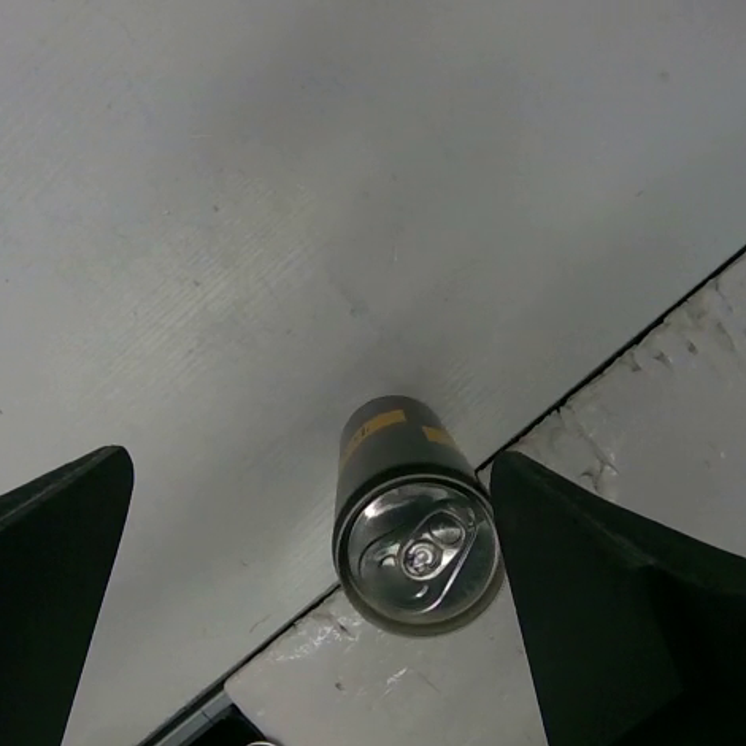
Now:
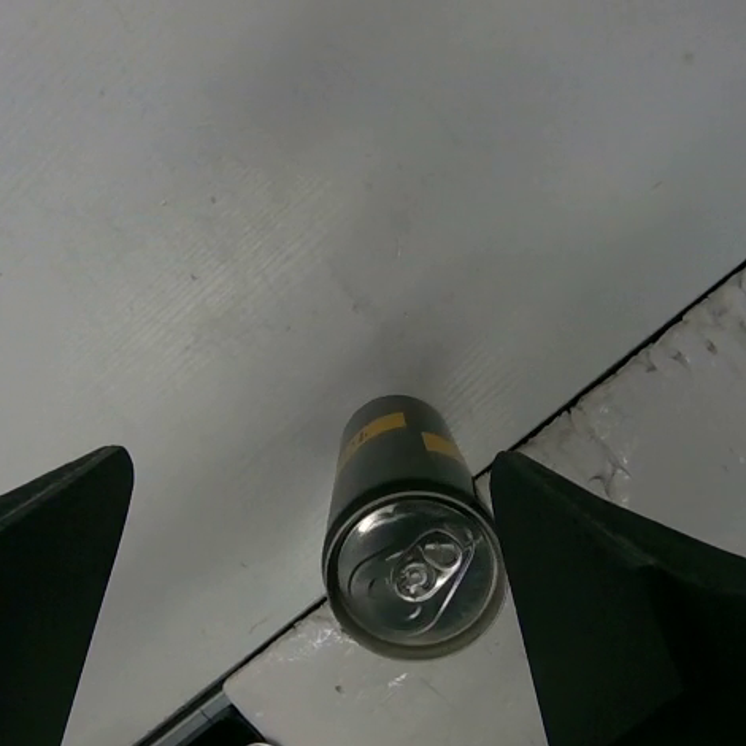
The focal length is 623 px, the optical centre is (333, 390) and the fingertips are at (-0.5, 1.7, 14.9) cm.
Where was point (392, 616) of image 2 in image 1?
[400, 595]
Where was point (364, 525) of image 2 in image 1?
[373, 508]
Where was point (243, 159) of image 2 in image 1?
[244, 170]
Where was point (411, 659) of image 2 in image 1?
[419, 637]
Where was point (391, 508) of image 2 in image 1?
[398, 491]
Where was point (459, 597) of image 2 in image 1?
[463, 576]
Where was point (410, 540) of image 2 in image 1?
[417, 521]
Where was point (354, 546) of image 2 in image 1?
[363, 529]
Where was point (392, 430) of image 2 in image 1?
[393, 425]
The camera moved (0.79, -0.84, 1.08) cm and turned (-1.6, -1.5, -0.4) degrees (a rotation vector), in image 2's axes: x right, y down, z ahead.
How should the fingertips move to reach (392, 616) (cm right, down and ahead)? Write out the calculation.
In image 1: (400, 595)
Lens distortion: small
With the camera's turn undone = (400, 595) rotated by (1.6, 1.5, 0.4) degrees = (415, 577)
Shift in y = 577 - 616 = -39 px
Pixels from centre = 577 - 390 = 187 px
Depth = (focal length * move down - pixels from centre * move ahead) / shift = (623 * (-0.84) - 187 * 1.08) / (-39) = (-523.32 - 201.96) / (-39) = -725.28 / (-39) = 18.6 cm
Right of the camera = (x - centre x) * depth / focal length = (392 - 333) * 18.6 / 623 = 1.8 cm
Down from the camera = (y - centre y) * depth / focal length = (616 - 390) * 18.6 / 623 = 6.7 cm
From the fingertips = (right, down, depth) - fingertips = (1.8, 6.7, 18.6) - (-0.5, 1.7, 14.9) = (2.3, 5.0, 3.7) cm
Between the fingers? no
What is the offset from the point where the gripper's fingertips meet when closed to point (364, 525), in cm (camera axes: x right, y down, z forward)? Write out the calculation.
In image 1: (373, 508)
Lens distortion: small
With the camera's turn undone = (373, 508) rotated by (1.6, 1.5, 0.4) degrees = (388, 491)
Shift in y = 491 - 525 = -34 px
Pixels from centre = 491 - 390 = 101 px
Depth = (focal length * move down - pixels from centre * move ahead) / shift = (623 * (-0.84) - 101 * 1.08) / (-34) = (-523.32 - 109.08) / (-34) = -632.4 / (-34) = 18.6 cm
Right of the camera = (x - centre x) * depth / focal length = (364 - 333) * 18.6 / 623 = 0.9 cm
Down from the camera = (y - centre y) * depth / focal length = (525 - 390) * 18.6 / 623 = 4.0 cm
From the fingertips = (right, down, depth) - fingertips = (0.9, 4.0, 18.6) - (-0.5, 1.7, 14.9) = (1.4, 2.3, 3.7) cm
Between the fingers? no
